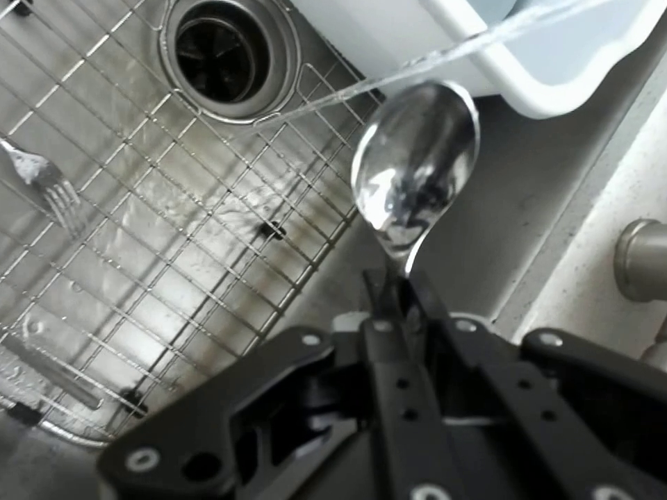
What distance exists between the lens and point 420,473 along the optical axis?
7.4 centimetres

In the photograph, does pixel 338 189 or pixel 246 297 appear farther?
pixel 338 189

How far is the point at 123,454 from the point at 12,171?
1.146ft

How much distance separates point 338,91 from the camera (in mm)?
469

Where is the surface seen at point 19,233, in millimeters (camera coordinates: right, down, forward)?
(-231, -12, 360)

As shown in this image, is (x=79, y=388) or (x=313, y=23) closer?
(x=79, y=388)

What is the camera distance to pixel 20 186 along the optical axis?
0.359 m

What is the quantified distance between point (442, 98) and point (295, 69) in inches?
12.72

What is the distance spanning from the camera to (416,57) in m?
0.370

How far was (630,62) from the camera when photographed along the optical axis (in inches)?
14.89

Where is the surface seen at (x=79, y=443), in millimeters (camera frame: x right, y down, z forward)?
(-195, 149, 380)

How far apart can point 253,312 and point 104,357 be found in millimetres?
127

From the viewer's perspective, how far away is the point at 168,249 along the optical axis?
41.4cm

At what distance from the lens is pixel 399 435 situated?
0.084 m

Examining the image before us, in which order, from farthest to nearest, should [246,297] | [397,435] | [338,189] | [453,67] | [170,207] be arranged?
1. [338,189]
2. [246,297]
3. [170,207]
4. [453,67]
5. [397,435]

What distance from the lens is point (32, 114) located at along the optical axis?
360mm

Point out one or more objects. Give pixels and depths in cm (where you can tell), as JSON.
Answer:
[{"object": "silver spoon", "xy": [415, 153], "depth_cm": 16.5}, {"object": "wire grid", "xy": [125, 142]}, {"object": "running water", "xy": [351, 91]}, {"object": "white tub", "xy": [379, 35], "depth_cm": 37.8}, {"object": "counter", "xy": [581, 298], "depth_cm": 31.4}]

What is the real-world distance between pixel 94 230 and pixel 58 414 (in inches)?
5.58
